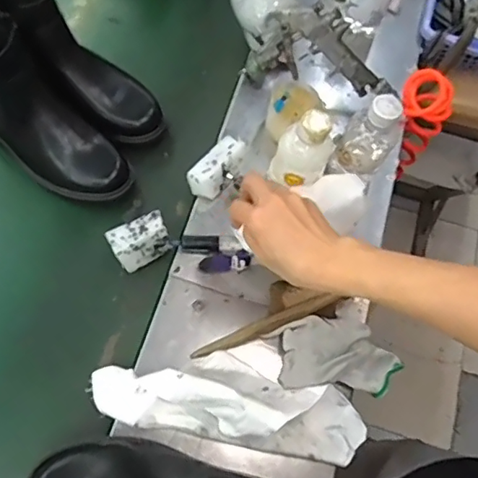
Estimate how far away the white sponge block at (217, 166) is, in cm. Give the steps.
Opposite edges: (236, 139), (194, 196)
True span ≈ 8.6 cm
Apparent span = √((236 − 194)² + (196 − 139)²) = 71 px
Focal length ≈ 520 px
Depth = focal length × true span / apparent span = 520 × 8.6 / 71 = 63.0 cm
